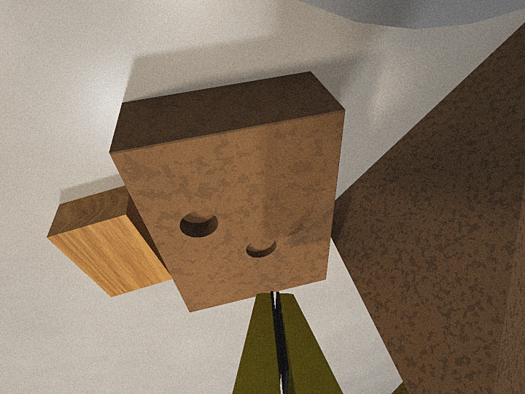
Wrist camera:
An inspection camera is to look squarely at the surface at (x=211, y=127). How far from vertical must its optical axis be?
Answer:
90°
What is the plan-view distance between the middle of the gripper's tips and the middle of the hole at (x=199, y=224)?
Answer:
0.03 meters
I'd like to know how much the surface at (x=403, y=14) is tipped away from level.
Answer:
11°
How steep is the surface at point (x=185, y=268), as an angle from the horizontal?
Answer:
0°
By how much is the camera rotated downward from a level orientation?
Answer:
46°
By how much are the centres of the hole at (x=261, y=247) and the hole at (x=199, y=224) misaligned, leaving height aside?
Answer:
0.03 meters
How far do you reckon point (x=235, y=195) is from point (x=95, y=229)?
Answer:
0.07 meters
